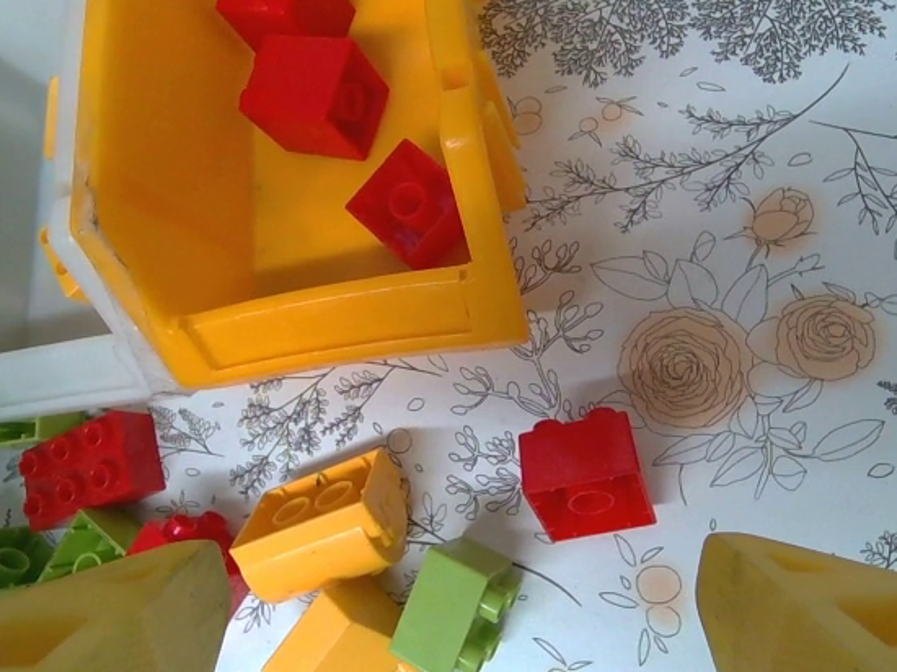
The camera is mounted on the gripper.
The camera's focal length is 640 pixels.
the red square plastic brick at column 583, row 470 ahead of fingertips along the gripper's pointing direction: 0.07 metres
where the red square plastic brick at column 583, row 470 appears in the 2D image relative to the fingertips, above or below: above
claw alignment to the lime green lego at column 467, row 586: 0.00 metres right; 0.07 metres down
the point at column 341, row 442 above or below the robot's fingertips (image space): above
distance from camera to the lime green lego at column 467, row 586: 0.17 metres
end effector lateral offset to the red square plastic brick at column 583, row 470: 0.03 metres right
